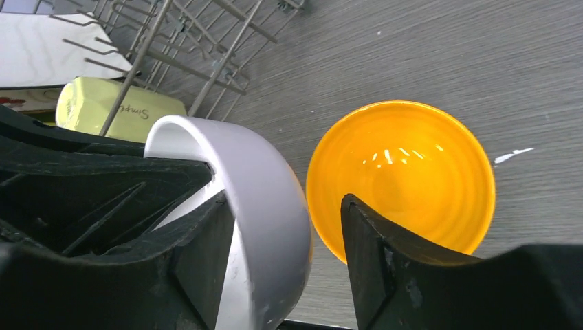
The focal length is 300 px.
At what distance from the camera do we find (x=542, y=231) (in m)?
0.224

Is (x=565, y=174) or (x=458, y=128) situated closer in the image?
(x=458, y=128)

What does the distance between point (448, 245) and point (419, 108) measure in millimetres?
95

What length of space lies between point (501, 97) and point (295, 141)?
19.7cm

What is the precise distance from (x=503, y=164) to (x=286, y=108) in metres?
0.219

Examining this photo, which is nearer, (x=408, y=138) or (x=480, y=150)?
(x=480, y=150)

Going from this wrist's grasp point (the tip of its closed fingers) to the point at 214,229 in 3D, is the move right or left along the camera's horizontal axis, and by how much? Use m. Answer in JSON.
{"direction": "left", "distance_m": 0.027}

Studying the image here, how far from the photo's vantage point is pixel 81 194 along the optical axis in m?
0.137

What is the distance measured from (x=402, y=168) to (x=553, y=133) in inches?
4.61

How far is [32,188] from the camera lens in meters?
0.124

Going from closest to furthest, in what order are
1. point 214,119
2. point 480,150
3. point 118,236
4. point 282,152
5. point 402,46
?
1. point 118,236
2. point 480,150
3. point 402,46
4. point 282,152
5. point 214,119

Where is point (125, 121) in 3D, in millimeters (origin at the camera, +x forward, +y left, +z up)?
(304, 173, 46)

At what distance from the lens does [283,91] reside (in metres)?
0.352

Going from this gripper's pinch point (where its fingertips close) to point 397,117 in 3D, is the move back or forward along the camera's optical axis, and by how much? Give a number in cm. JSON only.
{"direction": "forward", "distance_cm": 6.4}

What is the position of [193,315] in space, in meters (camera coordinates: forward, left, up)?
(0.090, 0.031, -0.046)

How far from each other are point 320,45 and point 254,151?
25.8cm

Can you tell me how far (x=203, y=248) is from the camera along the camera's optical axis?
0.326 feet

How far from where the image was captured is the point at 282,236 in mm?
104

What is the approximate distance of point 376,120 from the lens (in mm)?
220

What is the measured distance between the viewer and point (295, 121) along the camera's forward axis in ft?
1.116

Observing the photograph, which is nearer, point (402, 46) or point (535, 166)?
point (535, 166)

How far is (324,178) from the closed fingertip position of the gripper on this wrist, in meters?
0.097

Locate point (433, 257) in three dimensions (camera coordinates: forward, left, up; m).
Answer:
(0.071, -0.034, -0.022)

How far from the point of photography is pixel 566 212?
21.8cm

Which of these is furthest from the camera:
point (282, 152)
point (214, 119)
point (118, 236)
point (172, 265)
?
point (214, 119)

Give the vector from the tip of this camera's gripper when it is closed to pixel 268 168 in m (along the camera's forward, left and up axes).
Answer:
(-0.038, 0.006, 0.016)

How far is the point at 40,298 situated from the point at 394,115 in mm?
211
